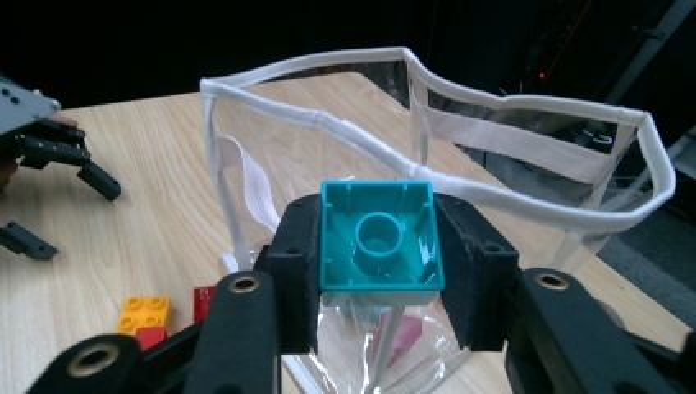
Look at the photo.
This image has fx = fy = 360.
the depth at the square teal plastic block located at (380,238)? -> about 3.9 inches
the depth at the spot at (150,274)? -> about 12.3 inches
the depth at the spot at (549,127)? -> about 11.2 inches
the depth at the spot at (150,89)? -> about 51.0 inches
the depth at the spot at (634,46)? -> about 48.0 inches
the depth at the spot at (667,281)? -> about 52.4 inches
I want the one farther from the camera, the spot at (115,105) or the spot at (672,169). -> the spot at (115,105)
